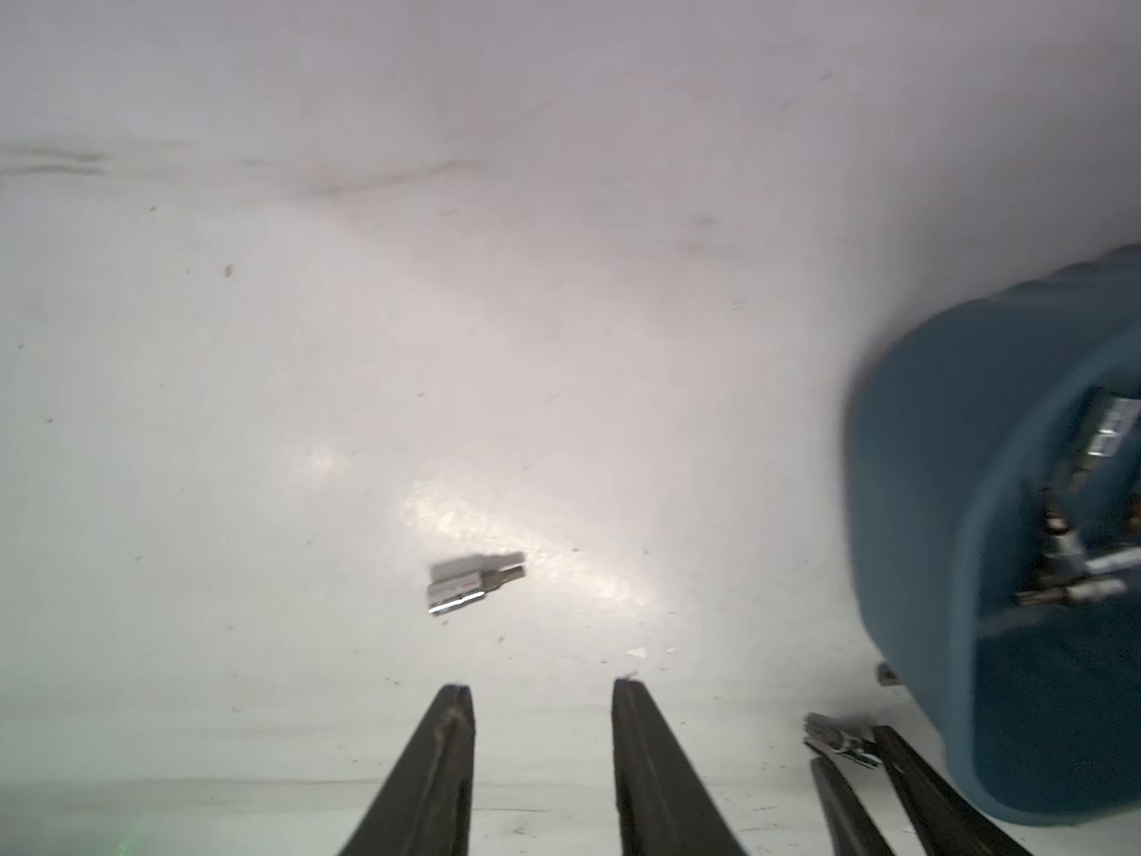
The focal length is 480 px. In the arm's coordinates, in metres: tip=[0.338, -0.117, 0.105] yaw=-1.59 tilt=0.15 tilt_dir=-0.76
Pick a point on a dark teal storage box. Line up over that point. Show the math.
Dark teal storage box: pixel (1050, 690)
Spot straight below the gripper: (490, 482)
Error right in the picture ≈ 0.220 m
Error up in the picture ≈ -0.079 m
Picture right, in the arm's axes = (cos(yaw), sin(yaw)) = (cos(-1.59), sin(-1.59)) = (-0.019, -1.000)
Picture up, in the arm's axes = (-sin(yaw), cos(yaw)) = (1.000, -0.019)
Move = error right · picture right + error up · picture up = 0.220 · (-0.019, -1.000) + (-0.079) · (1.000, -0.019) = (-0.083, -0.218) m
Target = tip + move = (0.338, -0.117) + (-0.083, -0.218) = (0.255, -0.335) m
Distance to move = √((-0.083)² + (-0.218)²) = 0.233 m
Already lined up (within 0.02 m)? 0.233 ≥ 0.02, so no
